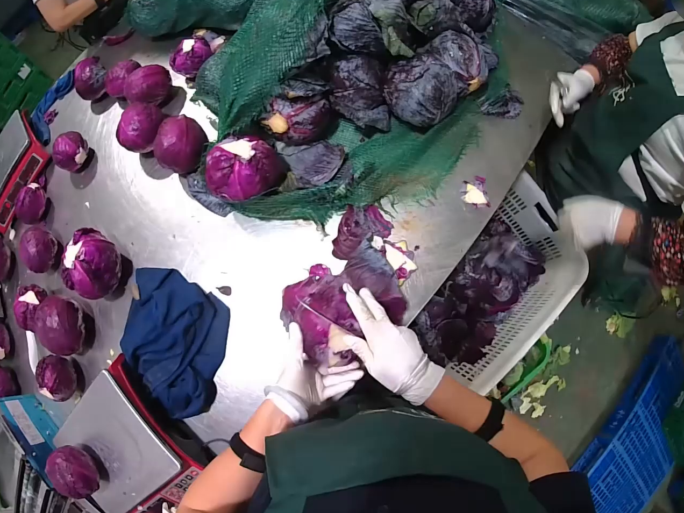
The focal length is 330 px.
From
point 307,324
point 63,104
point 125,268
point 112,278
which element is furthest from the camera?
point 63,104

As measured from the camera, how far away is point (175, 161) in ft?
1.694

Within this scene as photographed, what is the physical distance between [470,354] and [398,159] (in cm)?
63.2

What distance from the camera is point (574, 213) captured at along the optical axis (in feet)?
1.457

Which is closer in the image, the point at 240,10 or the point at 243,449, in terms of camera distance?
the point at 243,449

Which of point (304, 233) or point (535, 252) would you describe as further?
point (535, 252)

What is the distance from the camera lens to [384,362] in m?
0.383

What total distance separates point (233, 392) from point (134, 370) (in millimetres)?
200

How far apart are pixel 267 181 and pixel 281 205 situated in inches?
1.80

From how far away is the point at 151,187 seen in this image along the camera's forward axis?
0.594 m

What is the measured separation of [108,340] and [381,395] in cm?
54.9

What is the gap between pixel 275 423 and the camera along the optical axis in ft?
1.260

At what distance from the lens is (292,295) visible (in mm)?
541

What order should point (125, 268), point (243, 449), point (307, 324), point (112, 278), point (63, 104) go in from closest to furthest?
point (243, 449) → point (307, 324) → point (112, 278) → point (125, 268) → point (63, 104)

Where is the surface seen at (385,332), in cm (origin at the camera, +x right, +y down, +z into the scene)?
(5.3, 9.2, 39.6)

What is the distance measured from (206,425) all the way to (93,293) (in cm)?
32.2

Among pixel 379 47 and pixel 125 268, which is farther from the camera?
pixel 125 268

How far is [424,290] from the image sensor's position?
554 mm

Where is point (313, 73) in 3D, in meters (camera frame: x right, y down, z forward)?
(-0.046, -0.324, 0.521)

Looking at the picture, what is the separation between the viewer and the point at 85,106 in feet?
2.113

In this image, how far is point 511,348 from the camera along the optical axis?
2.543 ft

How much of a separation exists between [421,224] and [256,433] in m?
0.430

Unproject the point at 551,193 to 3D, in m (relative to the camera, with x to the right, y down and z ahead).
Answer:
(0.568, -0.164, 0.750)
